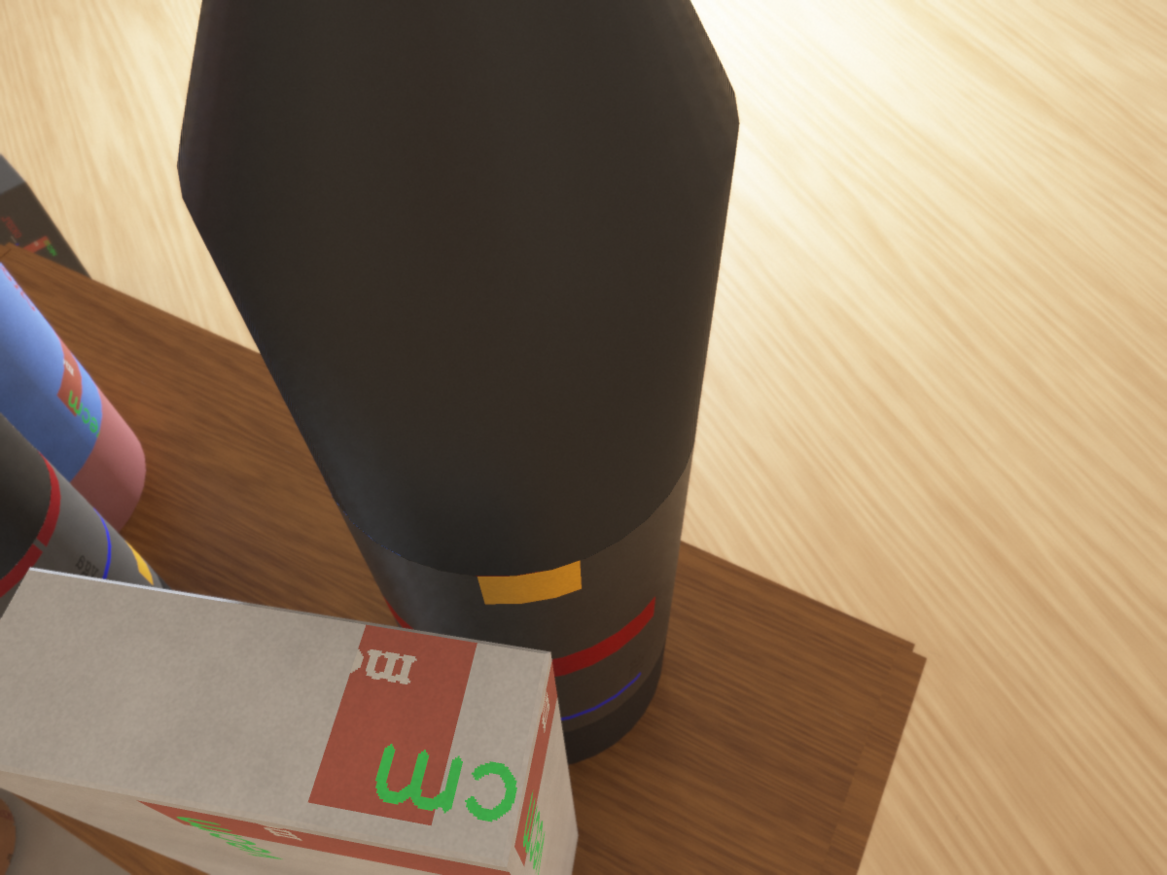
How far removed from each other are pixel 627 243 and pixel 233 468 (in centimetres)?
30.7

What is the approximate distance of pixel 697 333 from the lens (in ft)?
0.509

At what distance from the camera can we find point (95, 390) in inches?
13.93

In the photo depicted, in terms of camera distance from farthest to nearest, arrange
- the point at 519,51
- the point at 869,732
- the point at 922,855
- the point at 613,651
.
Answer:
the point at 922,855 → the point at 869,732 → the point at 613,651 → the point at 519,51

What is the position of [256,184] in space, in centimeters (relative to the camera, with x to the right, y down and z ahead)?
(-4.2, -3.3, 11.6)

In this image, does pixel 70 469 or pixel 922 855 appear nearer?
pixel 70 469

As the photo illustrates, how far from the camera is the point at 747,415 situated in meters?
0.997

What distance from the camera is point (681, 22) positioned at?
0.402 ft

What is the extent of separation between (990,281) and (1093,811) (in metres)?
0.614

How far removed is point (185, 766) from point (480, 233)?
10.1 centimetres

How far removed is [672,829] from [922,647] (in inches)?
24.46

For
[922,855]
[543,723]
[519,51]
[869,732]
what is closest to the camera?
[519,51]

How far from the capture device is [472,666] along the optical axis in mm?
155

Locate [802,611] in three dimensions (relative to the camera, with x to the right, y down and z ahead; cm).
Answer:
(8.3, 6.6, 34.1)

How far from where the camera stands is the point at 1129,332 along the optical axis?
3.447ft

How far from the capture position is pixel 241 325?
1088mm

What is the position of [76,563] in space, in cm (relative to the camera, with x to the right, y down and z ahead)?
(-14.3, 3.5, 25.3)

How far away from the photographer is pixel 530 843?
16.5 cm

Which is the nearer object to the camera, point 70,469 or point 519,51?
point 519,51

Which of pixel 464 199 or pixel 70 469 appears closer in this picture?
pixel 464 199

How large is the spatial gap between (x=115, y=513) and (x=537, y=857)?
10.26 inches

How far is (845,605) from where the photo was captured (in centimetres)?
87.0

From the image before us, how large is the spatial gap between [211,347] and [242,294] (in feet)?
1.037
